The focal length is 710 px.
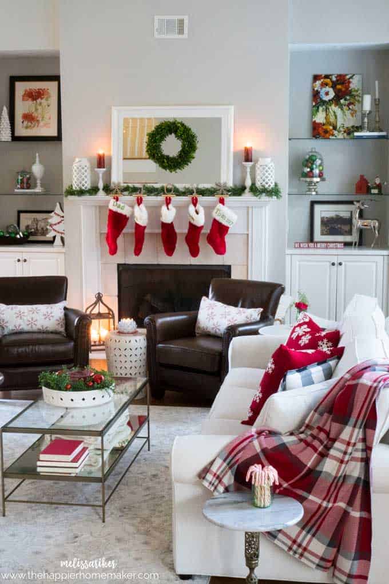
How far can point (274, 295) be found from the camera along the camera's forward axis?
496 centimetres

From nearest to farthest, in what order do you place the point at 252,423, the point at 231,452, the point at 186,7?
the point at 231,452
the point at 252,423
the point at 186,7

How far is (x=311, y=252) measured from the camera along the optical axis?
19.7 feet

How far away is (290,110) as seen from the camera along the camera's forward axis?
6.41 meters

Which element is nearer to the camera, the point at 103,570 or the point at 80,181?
the point at 103,570

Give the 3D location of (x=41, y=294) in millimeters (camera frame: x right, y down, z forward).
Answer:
(-1135, 19, 5262)

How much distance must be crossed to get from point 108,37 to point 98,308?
2260 millimetres

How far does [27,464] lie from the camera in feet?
10.3

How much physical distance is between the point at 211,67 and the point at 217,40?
0.22 metres

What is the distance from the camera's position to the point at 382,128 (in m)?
6.26

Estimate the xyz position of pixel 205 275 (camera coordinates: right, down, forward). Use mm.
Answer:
(95, -144, 6055)

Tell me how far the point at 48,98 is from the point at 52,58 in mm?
369

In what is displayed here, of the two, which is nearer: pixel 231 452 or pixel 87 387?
pixel 231 452

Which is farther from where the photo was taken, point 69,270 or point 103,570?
point 69,270

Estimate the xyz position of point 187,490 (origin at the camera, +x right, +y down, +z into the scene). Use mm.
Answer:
(-23, 683, 2443)

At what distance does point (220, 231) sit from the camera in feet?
19.2

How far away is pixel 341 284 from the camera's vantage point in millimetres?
6035

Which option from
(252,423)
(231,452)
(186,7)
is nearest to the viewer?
(231,452)

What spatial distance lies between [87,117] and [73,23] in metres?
0.76

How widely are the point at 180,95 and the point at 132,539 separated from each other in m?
3.99

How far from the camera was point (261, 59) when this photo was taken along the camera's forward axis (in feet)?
19.0

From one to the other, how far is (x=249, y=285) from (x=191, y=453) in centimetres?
271

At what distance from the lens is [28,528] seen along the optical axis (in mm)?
2994
